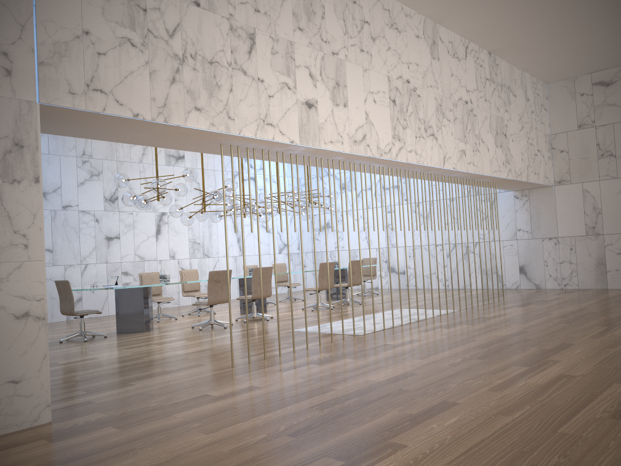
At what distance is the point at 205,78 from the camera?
5.56 m

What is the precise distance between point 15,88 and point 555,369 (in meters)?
5.16

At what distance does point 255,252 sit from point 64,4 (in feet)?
40.5

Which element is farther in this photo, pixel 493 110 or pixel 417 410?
pixel 493 110

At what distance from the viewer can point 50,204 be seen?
40.0ft

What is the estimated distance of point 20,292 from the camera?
162 inches

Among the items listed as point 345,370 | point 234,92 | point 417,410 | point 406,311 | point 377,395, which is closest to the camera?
point 417,410

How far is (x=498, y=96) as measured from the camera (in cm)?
1108

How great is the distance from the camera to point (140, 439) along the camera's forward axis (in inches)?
145

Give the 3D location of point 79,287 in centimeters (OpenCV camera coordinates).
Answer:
(-396, 94, 937)

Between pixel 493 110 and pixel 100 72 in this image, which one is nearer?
pixel 100 72

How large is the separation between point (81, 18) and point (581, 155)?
459 inches

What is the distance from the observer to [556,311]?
29.6ft

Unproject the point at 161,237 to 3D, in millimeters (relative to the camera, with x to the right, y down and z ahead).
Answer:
(-3880, 128, 14230)

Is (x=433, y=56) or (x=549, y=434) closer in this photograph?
(x=549, y=434)

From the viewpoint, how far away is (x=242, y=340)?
7892 mm

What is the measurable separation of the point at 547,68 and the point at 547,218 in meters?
3.55

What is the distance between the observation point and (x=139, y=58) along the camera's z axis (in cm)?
502

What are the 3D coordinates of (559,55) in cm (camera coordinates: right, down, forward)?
(516, -368, 1132)

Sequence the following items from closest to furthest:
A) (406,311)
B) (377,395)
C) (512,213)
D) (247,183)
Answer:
1. (377,395)
2. (406,311)
3. (512,213)
4. (247,183)

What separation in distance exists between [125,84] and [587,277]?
1154 cm

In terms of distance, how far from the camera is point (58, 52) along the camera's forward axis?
4465mm

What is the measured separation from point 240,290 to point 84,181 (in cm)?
468
